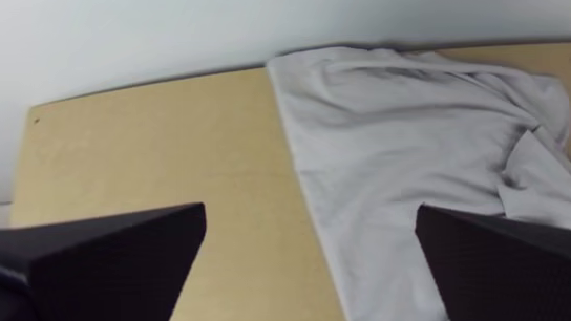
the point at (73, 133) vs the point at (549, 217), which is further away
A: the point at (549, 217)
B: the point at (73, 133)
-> B
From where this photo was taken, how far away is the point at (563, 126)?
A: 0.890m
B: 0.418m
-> B
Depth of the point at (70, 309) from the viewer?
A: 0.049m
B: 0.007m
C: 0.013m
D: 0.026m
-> A
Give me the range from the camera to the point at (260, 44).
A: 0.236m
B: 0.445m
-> B
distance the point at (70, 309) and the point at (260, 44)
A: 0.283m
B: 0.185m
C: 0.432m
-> C
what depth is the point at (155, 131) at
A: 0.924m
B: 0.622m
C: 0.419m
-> C
